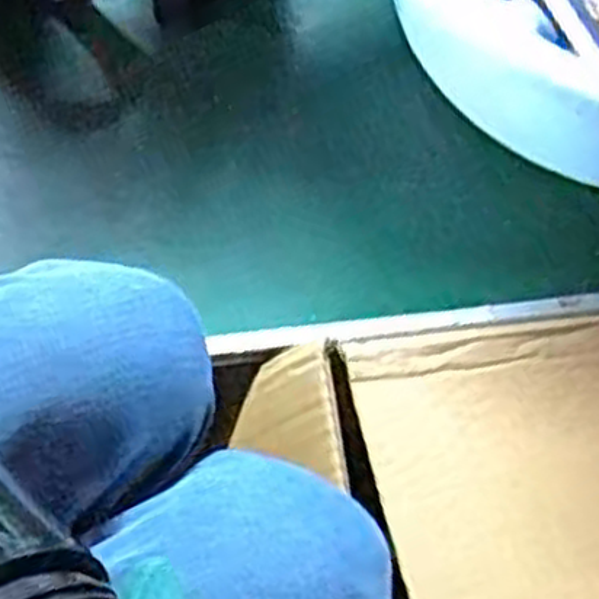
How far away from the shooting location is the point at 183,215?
0.558 meters

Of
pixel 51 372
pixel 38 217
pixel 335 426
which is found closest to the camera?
pixel 51 372

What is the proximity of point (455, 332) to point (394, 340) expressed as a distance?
0.033 m

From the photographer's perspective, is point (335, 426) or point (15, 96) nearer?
point (335, 426)

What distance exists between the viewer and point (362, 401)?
49.5 cm

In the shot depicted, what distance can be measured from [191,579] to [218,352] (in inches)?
7.85

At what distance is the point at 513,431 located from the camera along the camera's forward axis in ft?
1.637

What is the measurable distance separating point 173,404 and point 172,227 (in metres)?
0.172

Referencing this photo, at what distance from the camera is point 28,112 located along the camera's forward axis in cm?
57.0

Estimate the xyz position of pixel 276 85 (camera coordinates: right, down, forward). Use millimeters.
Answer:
(-14, -126, 590)

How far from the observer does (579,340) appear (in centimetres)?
53.1

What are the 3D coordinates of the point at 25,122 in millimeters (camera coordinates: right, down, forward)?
(-161, -104, 569)

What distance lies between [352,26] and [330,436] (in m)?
0.260

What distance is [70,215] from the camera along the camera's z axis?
0.548 meters

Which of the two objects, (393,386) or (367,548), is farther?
(393,386)

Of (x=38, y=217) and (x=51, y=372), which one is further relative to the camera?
(x=38, y=217)

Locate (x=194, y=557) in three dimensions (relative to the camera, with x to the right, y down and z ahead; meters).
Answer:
(-0.037, 0.089, 0.347)

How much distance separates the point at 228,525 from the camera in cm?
36.1

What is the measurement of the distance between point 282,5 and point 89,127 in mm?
140

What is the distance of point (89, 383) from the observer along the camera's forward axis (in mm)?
380

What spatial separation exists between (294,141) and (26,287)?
0.231 m

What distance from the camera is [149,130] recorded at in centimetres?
57.1

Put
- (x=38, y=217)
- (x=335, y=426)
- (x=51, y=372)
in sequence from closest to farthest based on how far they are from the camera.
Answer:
(x=51, y=372), (x=335, y=426), (x=38, y=217)
